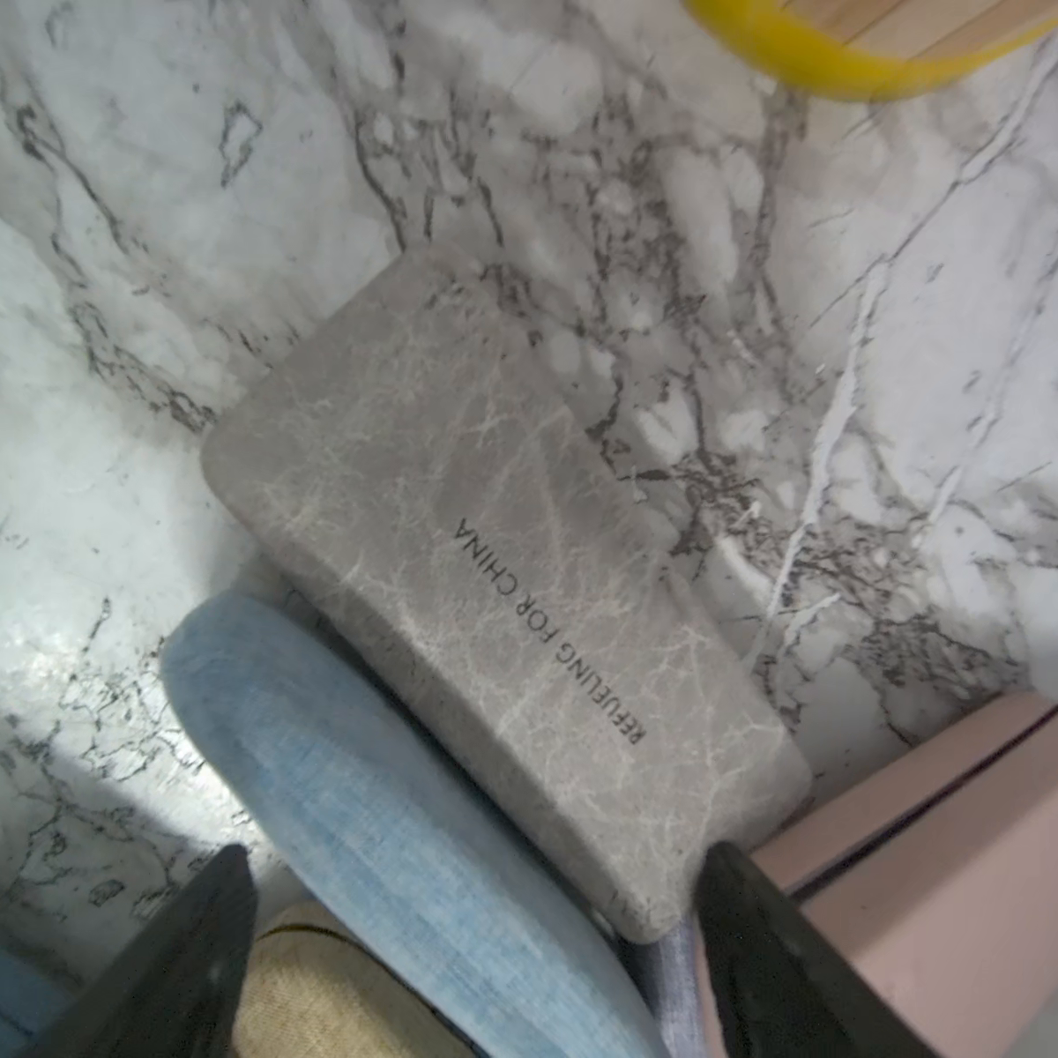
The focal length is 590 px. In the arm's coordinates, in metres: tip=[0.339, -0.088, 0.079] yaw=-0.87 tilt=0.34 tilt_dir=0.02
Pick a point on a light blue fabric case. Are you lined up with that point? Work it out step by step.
Light blue fabric case: at (377, 807)
Going straight down, the gripper lands at: (444, 809)
Error right in the image ≈ -0.012 m
Error up in the image ≈ 0.004 m
Image right, in the arm's axes = (cos(yaw), sin(yaw)) = (cos(-0.87), sin(-0.87)) = (0.645, -0.764)
Image up, in the arm's axes = (-sin(yaw), cos(yaw)) = (0.764, 0.645)
Move = error right × image right + error up × image up = -0.012 × (0.645, -0.764) + 0.004 × (0.764, 0.645) = (-0.005, 0.012) m
Target = tip + move = (0.339, -0.088) + (-0.005, 0.012) = (0.334, -0.076) m
Distance to move = √((-0.005)² + 0.012²) = 0.013 m
Lined up (within 0.02 m)? 0.013 < 0.02, so yes
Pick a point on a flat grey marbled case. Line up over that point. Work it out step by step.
Flat grey marbled case: at (497, 597)
Going straight down, the gripper lands at: (444, 809)
Error right in the image ≈ 0.016 m
Error up in the image ≈ 0.031 m
Image right, in the arm's axes = (cos(yaw), sin(yaw)) = (cos(-0.87), sin(-0.87)) = (0.645, -0.764)
Image up, in the arm's axes = (-sin(yaw), cos(yaw)) = (0.764, 0.645)
Move = error right × image right + error up × image up = 0.016 × (0.645, -0.764) + 0.031 × (0.764, 0.645) = (0.034, 0.008) m
Target = tip + move = (0.339, -0.088) + (0.034, 0.008) = (0.373, -0.080) m
Distance to move = √(0.034² + 0.008²) = 0.035 m
Already lined up (within 0.02 m)? 0.035 ≥ 0.02, so no
